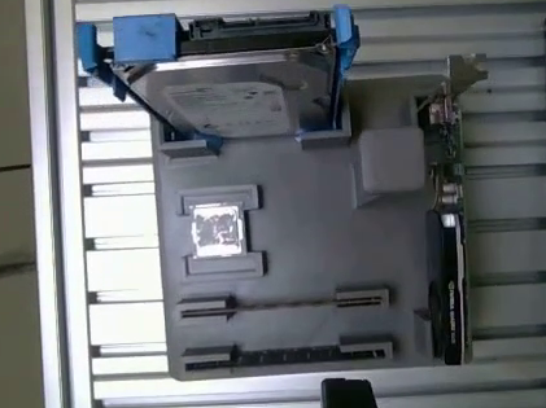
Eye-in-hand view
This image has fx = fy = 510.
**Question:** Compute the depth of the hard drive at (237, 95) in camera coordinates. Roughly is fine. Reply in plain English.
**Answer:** 27 cm, roughly.

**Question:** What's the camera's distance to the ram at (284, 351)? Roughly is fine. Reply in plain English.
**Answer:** The depth is 36 cm.

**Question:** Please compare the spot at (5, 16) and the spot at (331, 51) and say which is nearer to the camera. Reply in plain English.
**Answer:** The spot at (331, 51), I think.

